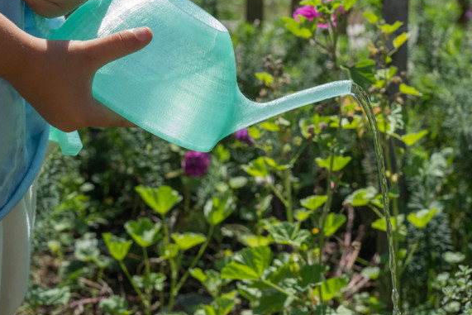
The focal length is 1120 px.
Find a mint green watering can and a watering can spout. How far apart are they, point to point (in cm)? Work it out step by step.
Mint green watering can: pixel (173, 63), depth ~ 94.8 cm
Watering can spout: pixel (283, 103), depth ~ 96.8 cm
Gap across the image ~ 10.1 cm
Depth gap = 96.8 - 94.8 = 2.0 cm
Total distance = sqrt(gap across the image**2 + depth gap**2) = sqrt(10.1**2 + 2.0**2) = 10.3 cm
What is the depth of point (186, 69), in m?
0.95
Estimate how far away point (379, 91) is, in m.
1.38
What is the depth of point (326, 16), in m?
1.34
